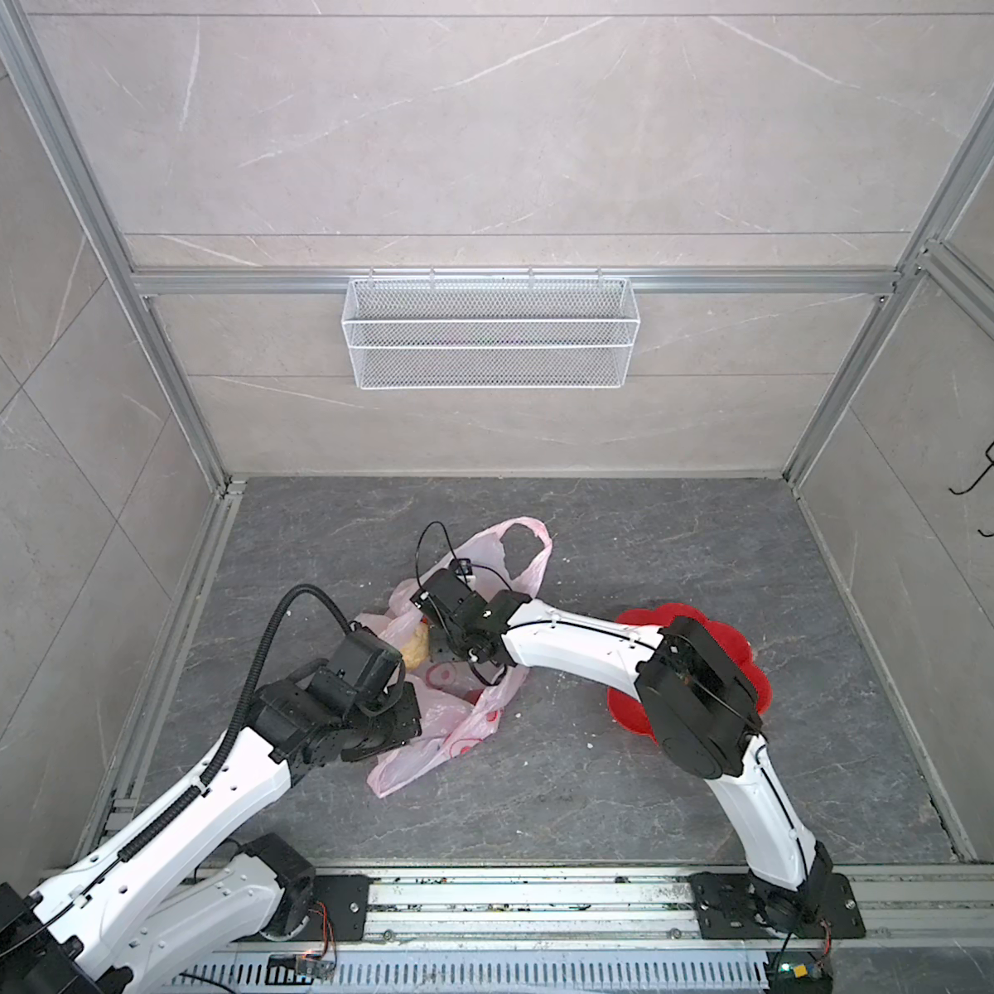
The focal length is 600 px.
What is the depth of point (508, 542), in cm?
112.8
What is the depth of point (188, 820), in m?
0.463
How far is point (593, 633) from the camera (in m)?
0.611
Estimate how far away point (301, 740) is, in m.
0.519
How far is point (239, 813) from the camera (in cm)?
49.4
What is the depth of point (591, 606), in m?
1.041
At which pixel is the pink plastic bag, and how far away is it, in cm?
(463, 709), 82.6 cm
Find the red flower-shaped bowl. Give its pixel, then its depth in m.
(735, 644), 0.951 m
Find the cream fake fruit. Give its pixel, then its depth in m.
(417, 652), 0.916 m
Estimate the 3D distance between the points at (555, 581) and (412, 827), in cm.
46.0
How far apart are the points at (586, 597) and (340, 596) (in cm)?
43.0
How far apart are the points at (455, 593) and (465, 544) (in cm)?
10.9
